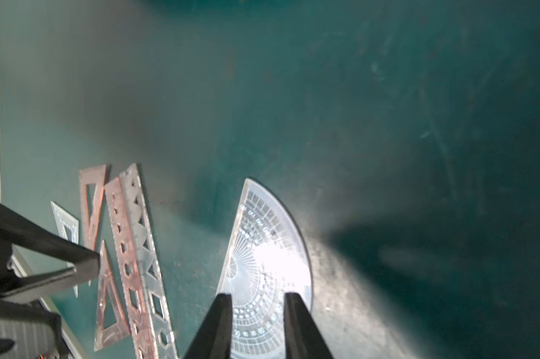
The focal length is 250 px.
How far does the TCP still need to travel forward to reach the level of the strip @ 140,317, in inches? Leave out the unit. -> 3.0
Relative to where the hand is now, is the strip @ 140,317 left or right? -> left
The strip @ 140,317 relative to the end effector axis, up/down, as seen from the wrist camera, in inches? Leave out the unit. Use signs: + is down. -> 4.5
